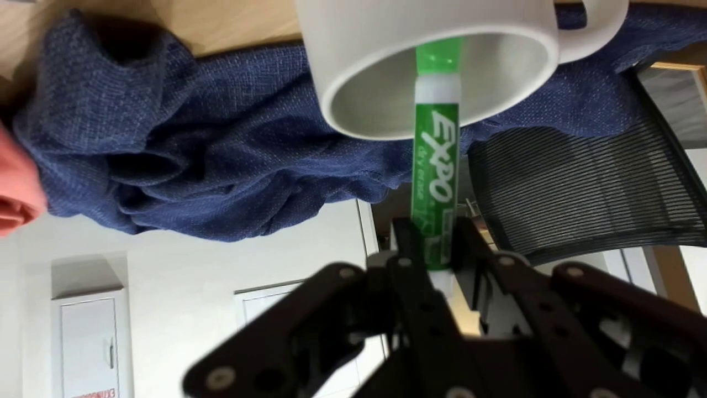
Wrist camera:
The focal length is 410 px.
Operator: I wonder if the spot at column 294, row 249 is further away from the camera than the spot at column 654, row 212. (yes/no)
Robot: Yes
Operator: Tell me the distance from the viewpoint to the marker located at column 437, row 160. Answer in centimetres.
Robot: Looks like 15.3 centimeters.
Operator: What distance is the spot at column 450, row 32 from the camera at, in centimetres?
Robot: Around 12.6 centimeters.
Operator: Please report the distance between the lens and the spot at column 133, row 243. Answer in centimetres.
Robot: Around 253.5 centimeters.
